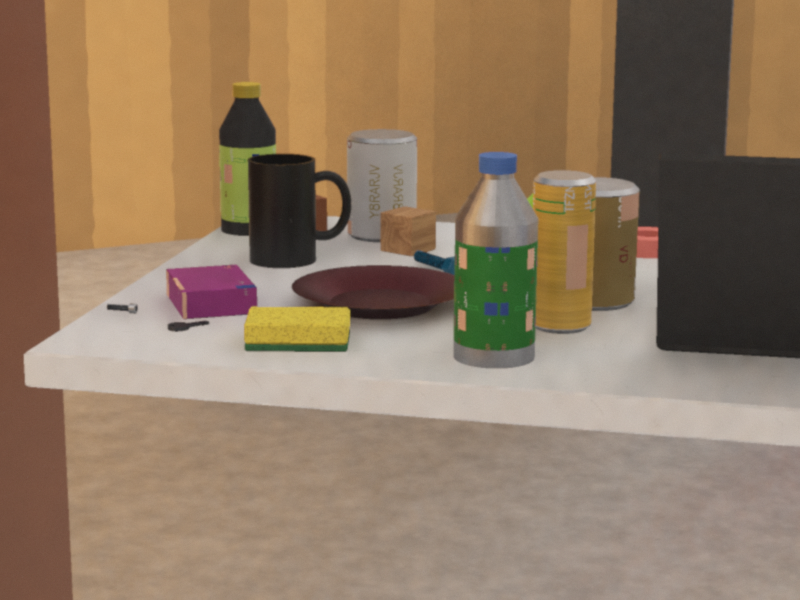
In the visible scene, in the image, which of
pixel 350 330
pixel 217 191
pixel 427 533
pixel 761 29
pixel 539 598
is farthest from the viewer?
pixel 761 29

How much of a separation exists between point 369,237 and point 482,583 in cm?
118.6

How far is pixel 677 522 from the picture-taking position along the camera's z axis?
310.9 centimetres

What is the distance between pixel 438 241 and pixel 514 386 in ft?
1.662

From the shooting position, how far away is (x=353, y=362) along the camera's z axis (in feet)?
4.541

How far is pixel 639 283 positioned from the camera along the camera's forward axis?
1.641m

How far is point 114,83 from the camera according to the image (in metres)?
5.110

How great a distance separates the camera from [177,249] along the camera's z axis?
5.197 m

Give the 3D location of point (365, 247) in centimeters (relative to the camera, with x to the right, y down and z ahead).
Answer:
(-3.6, -5.5, 178.3)

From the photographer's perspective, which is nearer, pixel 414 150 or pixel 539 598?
pixel 414 150

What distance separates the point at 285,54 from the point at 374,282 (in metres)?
3.816

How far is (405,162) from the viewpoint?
178.9 centimetres

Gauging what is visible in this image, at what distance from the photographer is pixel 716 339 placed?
4.601ft

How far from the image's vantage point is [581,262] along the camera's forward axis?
1452 mm

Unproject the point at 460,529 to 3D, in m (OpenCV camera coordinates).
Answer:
(0.109, 0.412, 3.071)

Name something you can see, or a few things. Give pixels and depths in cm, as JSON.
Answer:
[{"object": "cube", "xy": [407, 230], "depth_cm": 173.9}, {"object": "key", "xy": [184, 325], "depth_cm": 147.5}]

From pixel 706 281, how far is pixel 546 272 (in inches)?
6.20

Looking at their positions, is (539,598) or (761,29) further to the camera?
(761,29)
